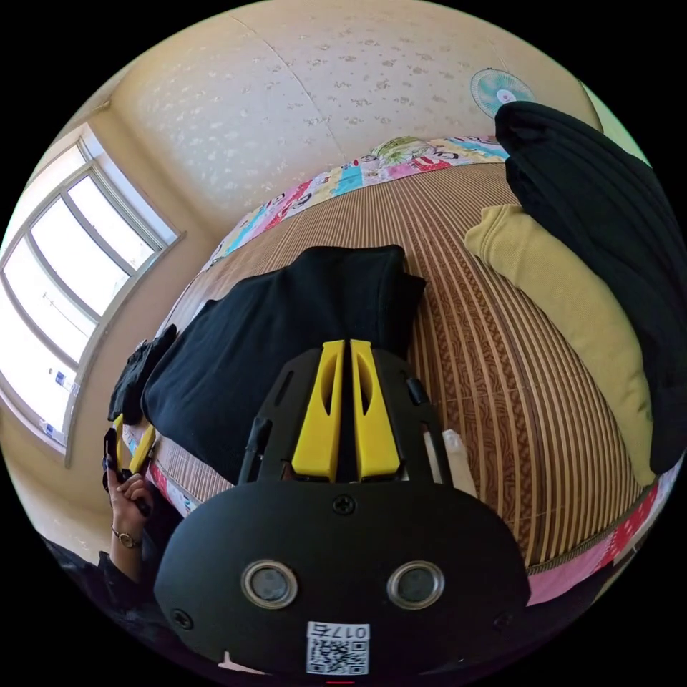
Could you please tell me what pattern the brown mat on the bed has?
Narrow stripes

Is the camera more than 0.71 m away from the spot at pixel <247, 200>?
yes

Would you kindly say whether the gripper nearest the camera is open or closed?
The gripper is nearly closed, with only a narrow gap between its jaws.

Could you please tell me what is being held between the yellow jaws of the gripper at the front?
Nothing

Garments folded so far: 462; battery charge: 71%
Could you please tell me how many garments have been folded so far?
462 garments

